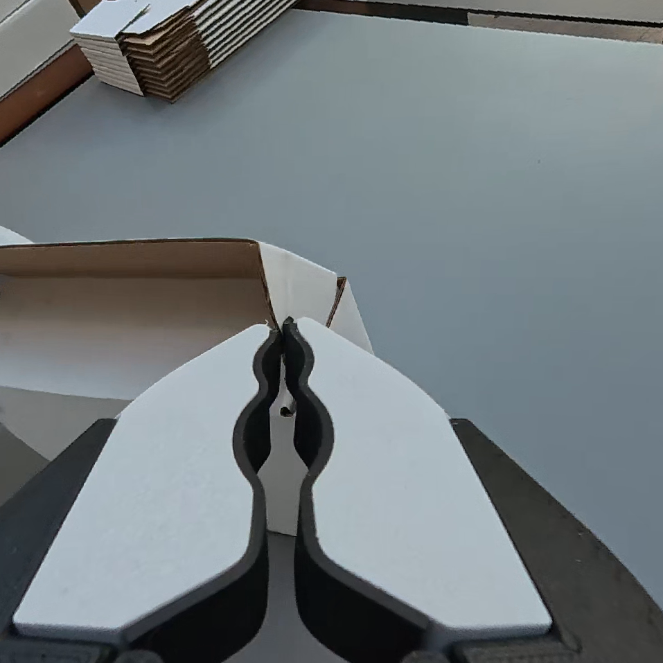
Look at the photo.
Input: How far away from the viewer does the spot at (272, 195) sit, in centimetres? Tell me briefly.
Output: Approximately 39.2 centimetres.
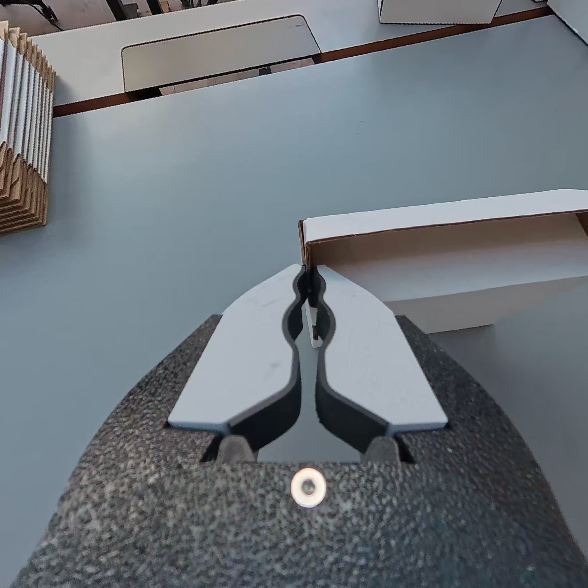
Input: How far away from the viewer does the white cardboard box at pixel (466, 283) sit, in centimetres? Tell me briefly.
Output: Approximately 13.3 centimetres.
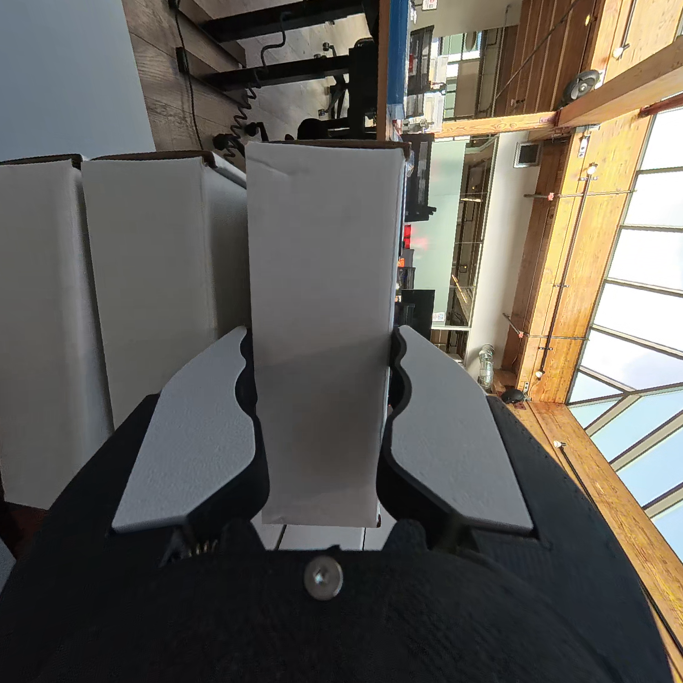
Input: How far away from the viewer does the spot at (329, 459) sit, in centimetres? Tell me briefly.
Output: Approximately 13.5 centimetres.
